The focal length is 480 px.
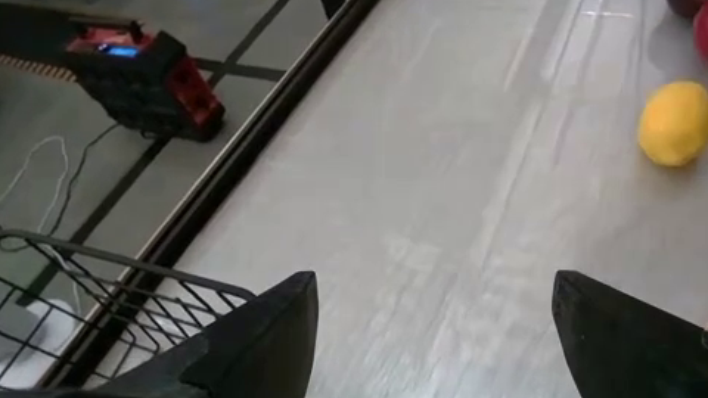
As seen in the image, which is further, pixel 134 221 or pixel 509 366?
pixel 134 221

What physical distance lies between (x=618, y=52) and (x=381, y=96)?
23.2 cm

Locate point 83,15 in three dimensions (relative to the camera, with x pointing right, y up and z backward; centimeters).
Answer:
(-154.8, 105.6, -288.5)

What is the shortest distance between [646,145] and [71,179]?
6.946 feet

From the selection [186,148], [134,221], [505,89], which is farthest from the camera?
[186,148]

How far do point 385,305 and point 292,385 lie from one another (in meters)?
0.269

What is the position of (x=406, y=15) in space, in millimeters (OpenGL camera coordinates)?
(63, 218, -568)

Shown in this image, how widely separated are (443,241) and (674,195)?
175mm

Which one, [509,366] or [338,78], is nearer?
[509,366]

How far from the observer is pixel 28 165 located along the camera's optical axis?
6.960ft

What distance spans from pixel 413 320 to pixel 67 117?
239.4cm

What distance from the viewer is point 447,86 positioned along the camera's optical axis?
0.475m

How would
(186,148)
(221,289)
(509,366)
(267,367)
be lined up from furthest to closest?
(186,148), (509,366), (221,289), (267,367)

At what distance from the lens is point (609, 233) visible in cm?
33.4

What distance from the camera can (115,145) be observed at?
2041mm

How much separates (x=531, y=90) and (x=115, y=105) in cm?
189.2

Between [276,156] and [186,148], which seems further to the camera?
[186,148]

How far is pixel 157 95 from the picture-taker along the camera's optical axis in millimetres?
1754

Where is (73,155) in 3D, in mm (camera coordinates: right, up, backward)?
(-1165, 180, -2081)

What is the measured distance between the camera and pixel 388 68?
516 millimetres

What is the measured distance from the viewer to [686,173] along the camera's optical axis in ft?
1.126

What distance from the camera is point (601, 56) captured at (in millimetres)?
440

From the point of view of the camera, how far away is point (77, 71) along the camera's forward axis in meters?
1.879
